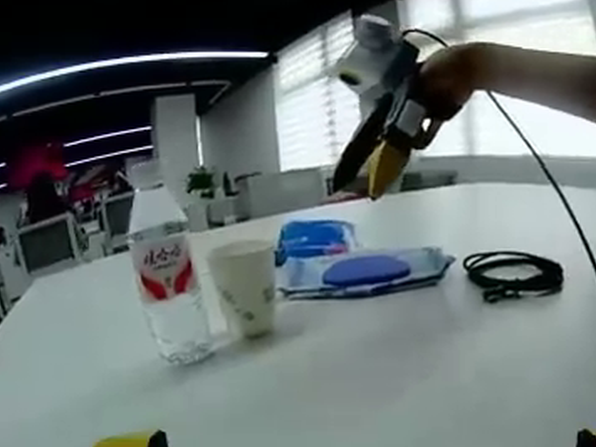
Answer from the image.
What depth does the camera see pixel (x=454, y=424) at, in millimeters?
166 mm.
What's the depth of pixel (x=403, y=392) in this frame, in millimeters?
208 mm.
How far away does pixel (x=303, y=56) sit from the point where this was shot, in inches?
166.8 in.
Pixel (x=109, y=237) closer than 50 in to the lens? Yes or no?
No.
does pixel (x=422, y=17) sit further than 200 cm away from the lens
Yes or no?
Yes.
